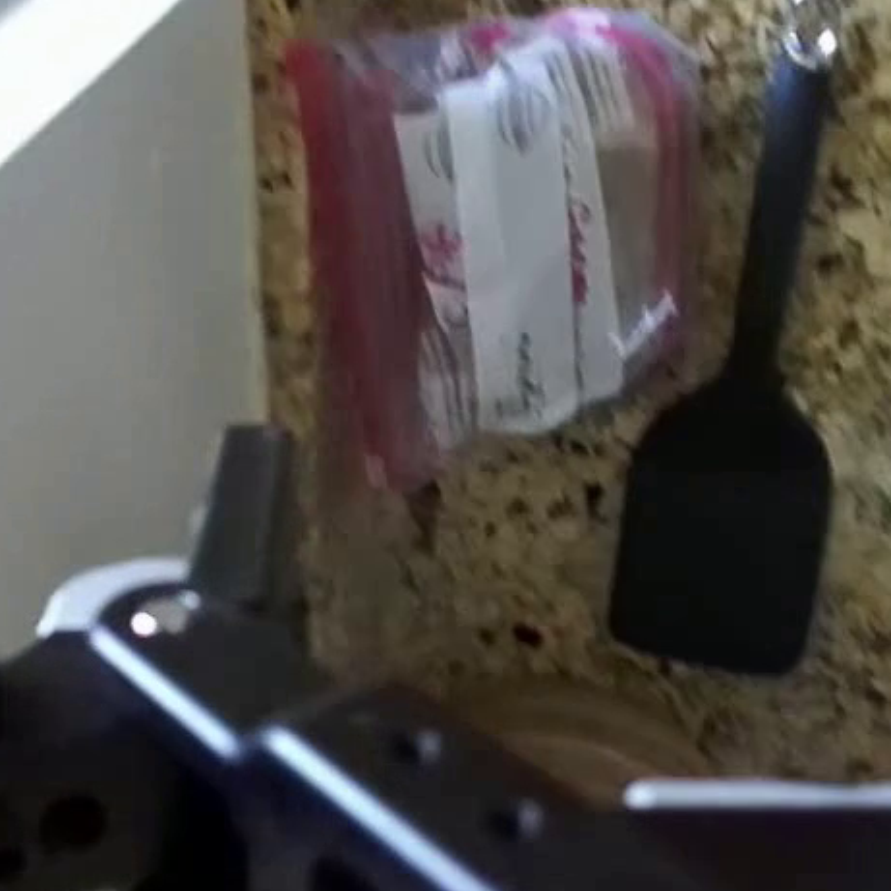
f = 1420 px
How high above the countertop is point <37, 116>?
24.9 cm
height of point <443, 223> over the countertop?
8.7 cm
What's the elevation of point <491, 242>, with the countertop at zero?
8.3 cm
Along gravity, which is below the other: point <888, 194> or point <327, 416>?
Point <888, 194>
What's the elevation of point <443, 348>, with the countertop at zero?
8.7 cm
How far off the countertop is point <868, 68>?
0.0 cm
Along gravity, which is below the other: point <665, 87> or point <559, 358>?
Point <665, 87>
